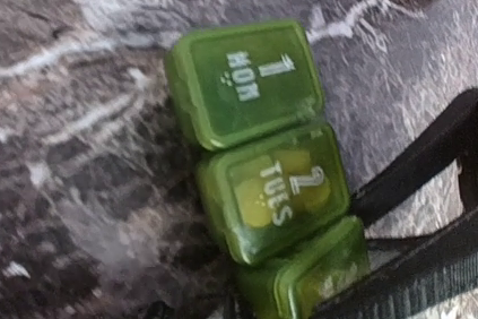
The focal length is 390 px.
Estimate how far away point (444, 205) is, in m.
0.17
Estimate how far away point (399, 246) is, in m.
0.11
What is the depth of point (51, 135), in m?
0.10
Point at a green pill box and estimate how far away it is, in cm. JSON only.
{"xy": [242, 80], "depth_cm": 9.6}
